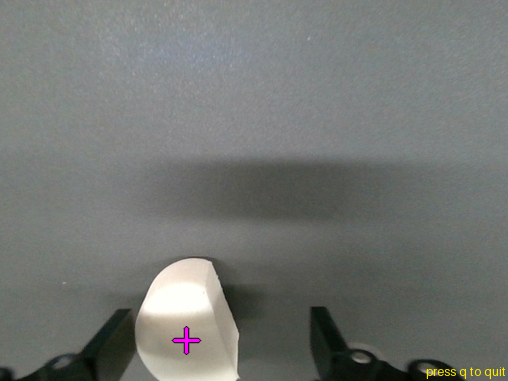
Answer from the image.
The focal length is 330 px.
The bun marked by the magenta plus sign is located 23 mm from the end effector's fingertips.
